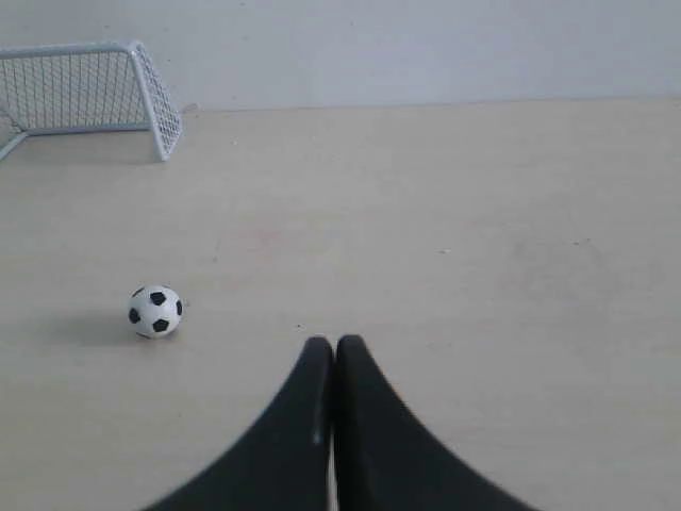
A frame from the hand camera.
Q1. How big is the depth gap between the spot at pixel (429,118) and the spot at pixel (48,221)? Tell me briefly.
A1. About 14.6cm.

Q2. how far is it the spot at pixel (48,221) to the spot at pixel (387,252)
Tell me briefly.
A2. Estimated: 31.7cm.

Q3. Estimate the camera's range to the spot at pixel (322,355). Tell me briefly.
A3. About 10.4cm.

Q4. what depth is the spot at pixel (387,252) at
Tell me briefly.
A4. Approximately 43.0cm.

Q5. Depth comparison between the spot at pixel (121,177) and the spot at pixel (499,423): which is farther? Tell me briefly.
A5. That's the spot at pixel (121,177).

